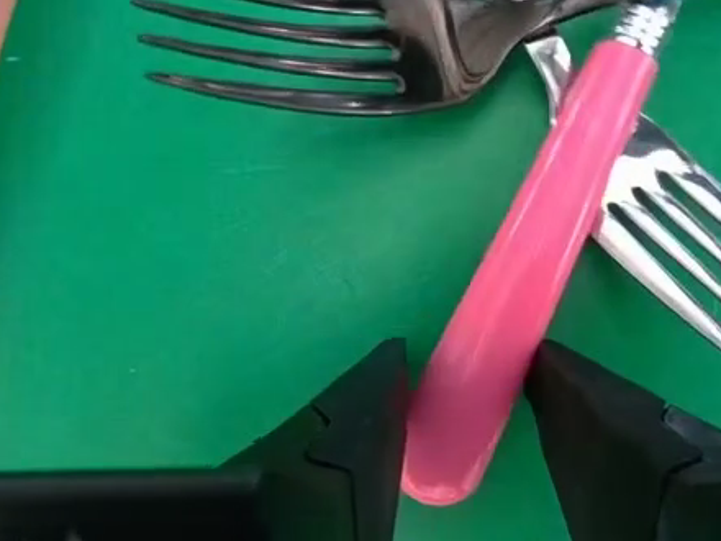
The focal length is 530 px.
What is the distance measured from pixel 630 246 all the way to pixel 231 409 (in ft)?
0.266

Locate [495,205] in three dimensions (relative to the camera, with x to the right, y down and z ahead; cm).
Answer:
(2.6, -1.3, 10.0)

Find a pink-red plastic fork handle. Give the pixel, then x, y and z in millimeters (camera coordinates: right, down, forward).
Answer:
(508, 300), at (25, 5, 87)

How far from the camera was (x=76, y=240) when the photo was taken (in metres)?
0.113

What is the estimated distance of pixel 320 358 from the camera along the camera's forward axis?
0.344ft

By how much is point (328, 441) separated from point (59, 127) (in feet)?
0.294

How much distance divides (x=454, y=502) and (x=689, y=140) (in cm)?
8.1

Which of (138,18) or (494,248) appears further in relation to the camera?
(138,18)

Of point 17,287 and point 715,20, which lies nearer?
point 715,20

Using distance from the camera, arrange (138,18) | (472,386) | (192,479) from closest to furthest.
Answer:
(192,479) < (472,386) < (138,18)

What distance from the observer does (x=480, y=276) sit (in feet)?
0.295

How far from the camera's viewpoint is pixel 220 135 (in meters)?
0.110

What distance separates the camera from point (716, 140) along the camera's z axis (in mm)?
92

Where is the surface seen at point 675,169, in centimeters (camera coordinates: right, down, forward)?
(5.5, -1.8, 8.7)

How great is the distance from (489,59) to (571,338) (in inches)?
2.10

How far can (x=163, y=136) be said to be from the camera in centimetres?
11.1

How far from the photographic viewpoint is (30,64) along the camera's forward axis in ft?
0.378

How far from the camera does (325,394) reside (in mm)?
80
